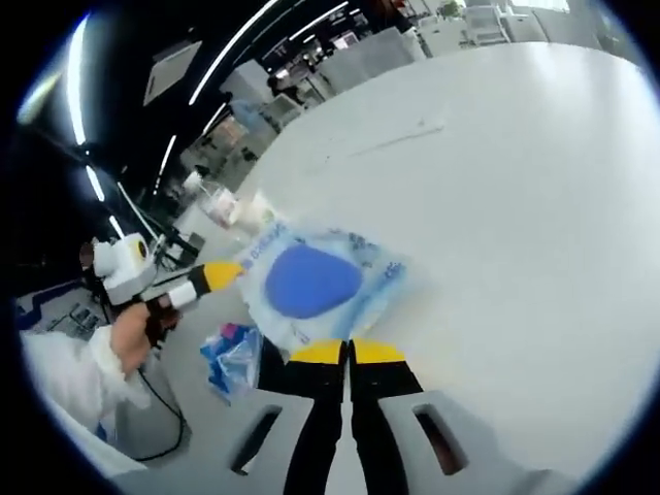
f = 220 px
Q: How far does the camera sit from pixel (x=463, y=99)?
A: Approximately 288 millimetres
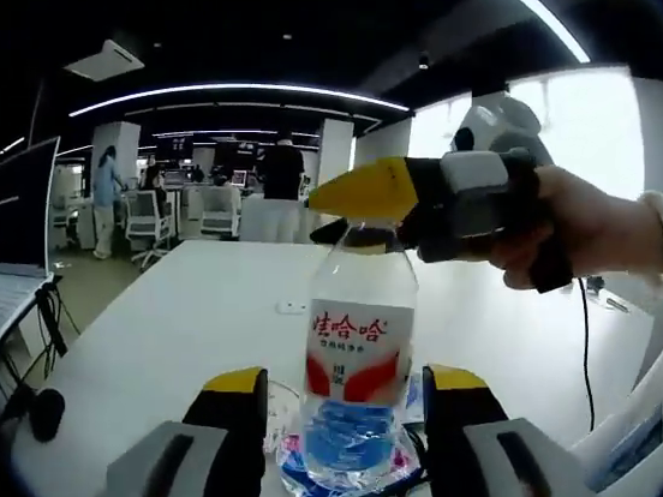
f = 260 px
Q: How far does the camera sit from pixel (x=541, y=353)?
A: Approximately 408 millimetres
